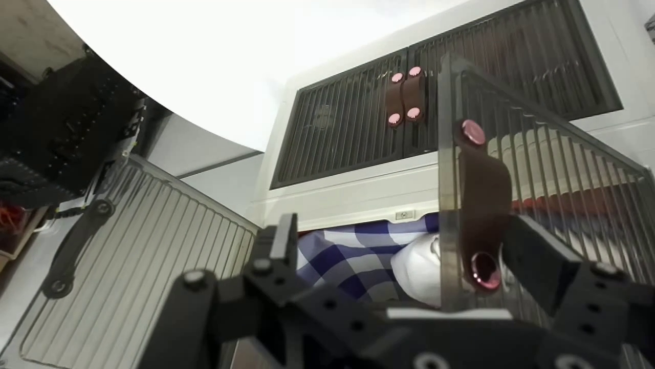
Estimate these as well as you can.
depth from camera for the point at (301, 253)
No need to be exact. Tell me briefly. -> That's 495 millimetres.
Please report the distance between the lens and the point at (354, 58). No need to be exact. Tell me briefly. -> 565 millimetres from the camera.
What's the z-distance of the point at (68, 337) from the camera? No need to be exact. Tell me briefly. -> Its depth is about 312 millimetres.
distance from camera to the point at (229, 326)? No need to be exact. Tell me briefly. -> Maybe 111 millimetres.
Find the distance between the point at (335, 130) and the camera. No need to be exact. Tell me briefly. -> 501 millimetres.
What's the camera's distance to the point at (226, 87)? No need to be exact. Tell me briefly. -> Looks like 715 millimetres.
